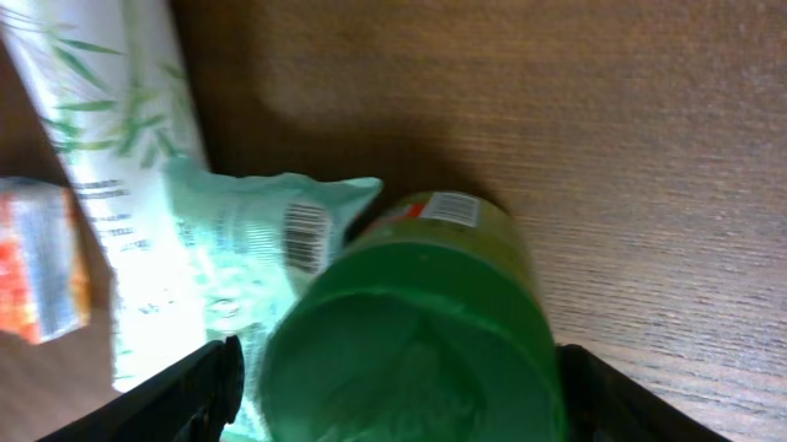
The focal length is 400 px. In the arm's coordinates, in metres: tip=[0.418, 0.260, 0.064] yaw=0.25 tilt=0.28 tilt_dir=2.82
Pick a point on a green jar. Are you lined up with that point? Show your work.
Green jar: at (412, 332)
Where the gripper would land: (389, 365)
Error right in the picture ≈ 0.009 m
Error up in the picture ≈ 0.019 m
Picture right, in the arm's axes = (cos(yaw), sin(yaw)) = (cos(0.25), sin(0.25)) = (0.969, 0.247)
Picture up, in the arm's axes = (-sin(yaw), cos(yaw)) = (-0.247, 0.969)
Move = error right * picture right + error up * picture up = 0.009 * (0.969, 0.247) + 0.019 * (-0.247, 0.969) = (0.004, 0.021) m
Target = tip + move = (0.418, 0.260) + (0.004, 0.021) = (0.422, 0.281) m
Distance to move = sqrt(0.004^2 + 0.021^2) = 0.021 m
Lined up (within 0.02 m)? 0.021 >= 0.02, so no
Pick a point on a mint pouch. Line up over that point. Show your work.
Mint pouch: at (264, 241)
Where the gripper would land: (389, 365)
Error right in the picture ≈ -0.047 m
Error up in the picture ≈ 0.018 m
Picture right, in the arm's axes = (cos(yaw), sin(yaw)) = (cos(0.25), sin(0.25)) = (0.969, 0.247)
Picture up, in the arm's axes = (-sin(yaw), cos(yaw)) = (-0.247, 0.969)
Move = error right * picture right + error up * picture up = -0.047 * (0.969, 0.247) + 0.018 * (-0.247, 0.969) = (-0.050, 0.006) m
Target = tip + move = (0.418, 0.260) + (-0.050, 0.006) = (0.368, 0.266) m
Distance to move = sqrt((-0.050)^2 + 0.006^2) = 0.050 m
Lined up already (within 0.02 m)? 0.050 >= 0.02, so no
